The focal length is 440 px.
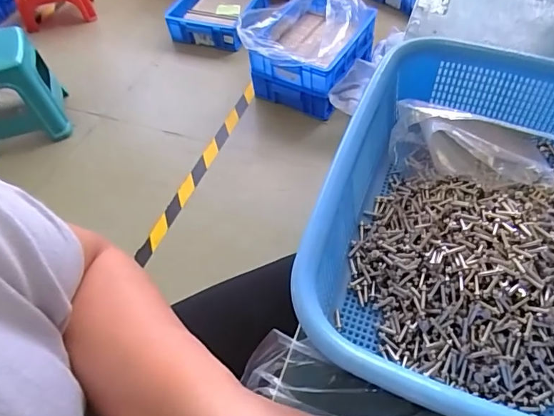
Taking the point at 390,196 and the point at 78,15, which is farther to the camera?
the point at 78,15

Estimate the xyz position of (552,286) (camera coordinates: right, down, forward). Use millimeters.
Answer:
(168, 48, 262)

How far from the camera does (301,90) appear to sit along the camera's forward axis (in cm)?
145.4

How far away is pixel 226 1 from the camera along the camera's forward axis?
192.2 cm

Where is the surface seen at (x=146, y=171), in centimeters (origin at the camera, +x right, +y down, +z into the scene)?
(-43.4, -12.8, 153.9)

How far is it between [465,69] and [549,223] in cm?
15.4

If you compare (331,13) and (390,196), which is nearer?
(390,196)

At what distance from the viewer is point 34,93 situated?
143.1 centimetres

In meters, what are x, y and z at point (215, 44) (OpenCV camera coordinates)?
(-0.254, -0.682, 1.838)

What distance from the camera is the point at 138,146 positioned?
156.2cm

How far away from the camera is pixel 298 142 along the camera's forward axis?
1454 mm

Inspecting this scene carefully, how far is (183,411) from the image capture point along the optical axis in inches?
9.45

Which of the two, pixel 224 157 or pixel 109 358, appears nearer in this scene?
pixel 109 358

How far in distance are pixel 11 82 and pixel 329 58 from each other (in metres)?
0.968

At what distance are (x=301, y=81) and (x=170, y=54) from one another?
28.88 inches

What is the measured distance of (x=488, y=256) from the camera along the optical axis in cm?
27.3

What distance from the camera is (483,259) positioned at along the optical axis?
273 mm

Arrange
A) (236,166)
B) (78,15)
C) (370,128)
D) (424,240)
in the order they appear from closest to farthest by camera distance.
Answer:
(424,240) → (370,128) → (236,166) → (78,15)

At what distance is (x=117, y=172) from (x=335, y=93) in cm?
78.2

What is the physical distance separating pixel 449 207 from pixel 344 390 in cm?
14.0

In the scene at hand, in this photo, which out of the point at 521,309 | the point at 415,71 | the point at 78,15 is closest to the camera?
the point at 521,309

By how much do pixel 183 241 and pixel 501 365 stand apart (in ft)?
3.603

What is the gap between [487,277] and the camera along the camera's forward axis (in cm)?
26.7
